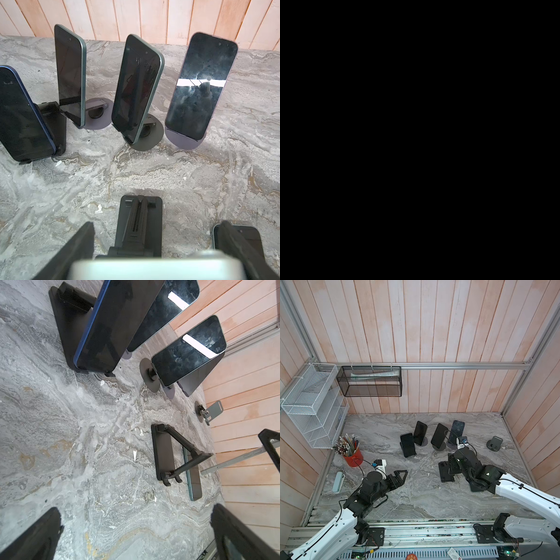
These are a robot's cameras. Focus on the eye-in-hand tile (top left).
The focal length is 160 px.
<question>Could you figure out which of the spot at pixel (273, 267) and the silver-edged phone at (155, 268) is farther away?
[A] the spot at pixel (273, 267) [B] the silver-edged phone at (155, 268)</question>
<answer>[A] the spot at pixel (273, 267)</answer>
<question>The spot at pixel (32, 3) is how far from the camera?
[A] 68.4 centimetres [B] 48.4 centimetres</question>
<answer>[B] 48.4 centimetres</answer>
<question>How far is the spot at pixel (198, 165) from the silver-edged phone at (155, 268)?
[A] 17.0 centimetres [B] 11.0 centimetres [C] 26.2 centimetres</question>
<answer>[C] 26.2 centimetres</answer>
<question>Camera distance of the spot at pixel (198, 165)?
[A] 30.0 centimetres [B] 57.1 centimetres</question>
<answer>[A] 30.0 centimetres</answer>
